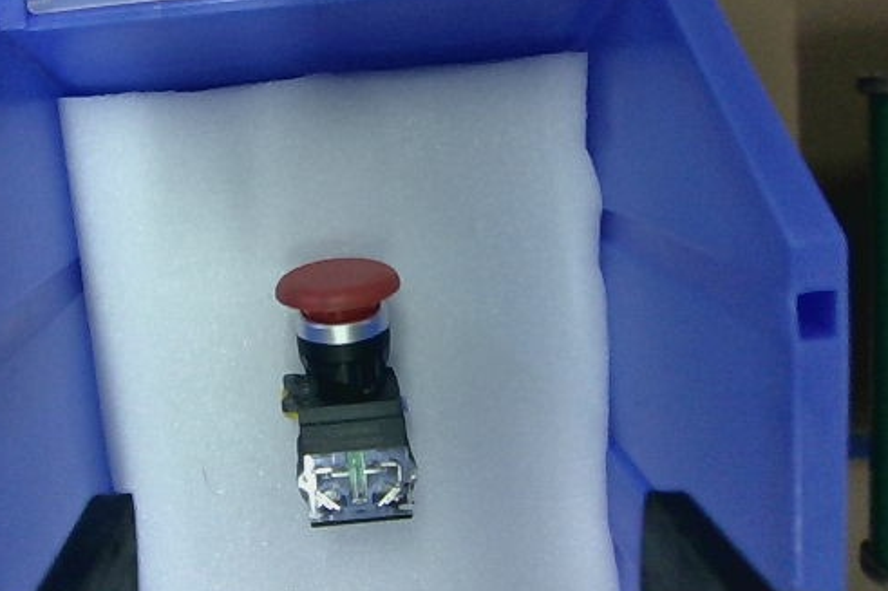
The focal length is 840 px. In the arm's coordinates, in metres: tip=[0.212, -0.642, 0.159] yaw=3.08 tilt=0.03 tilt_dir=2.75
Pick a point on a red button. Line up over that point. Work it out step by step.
Red button: pixel (346, 288)
Going straight down, the gripper lands at: (367, 363)
Offset right in the image ~ -0.006 m
Offset up in the image ~ 0.023 m
Image right, in the arm's axes = (cos(yaw), sin(yaw)) = (cos(3.08), sin(3.08)) = (-0.998, 0.062)
Image up, in the arm's axes = (-sin(yaw), cos(yaw)) = (-0.062, -0.998)
Move = offset right * image right + offset up * image up = -0.006 * (-0.998, 0.062) + 0.023 * (-0.062, -0.998) = (0.005, -0.023) m
Goal = tip + move = (0.212, -0.642) + (0.005, -0.023) = (0.217, -0.665) m
Distance to move = sqrt(0.005**2 + (-0.023)**2) = 0.024 m
Already lined up (within 0.02 m)? 0.024 >= 0.02, so no
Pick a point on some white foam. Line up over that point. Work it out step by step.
White foam: pixel (449, 174)
Going straight down, the gripper lands at: (367, 363)
Offset right in the image ~ 0.030 m
Offset up in the image ~ 0.054 m
Image right, in the arm's axes = (cos(yaw), sin(yaw)) = (cos(3.08), sin(3.08)) = (-0.998, 0.062)
Image up, in the arm's axes = (-sin(yaw), cos(yaw)) = (-0.062, -0.998)
Move = offset right * image right + offset up * image up = 0.030 * (-0.998, 0.062) + 0.054 * (-0.062, -0.998) = (-0.033, -0.052) m
Goal = tip + move = (0.212, -0.642) + (-0.033, -0.052) = (0.179, -0.694) m
Distance to move = sqrt((-0.033)**2 + (-0.052)**2) = 0.062 m
Already lined up (within 0.02 m)? 0.062 >= 0.02, so no
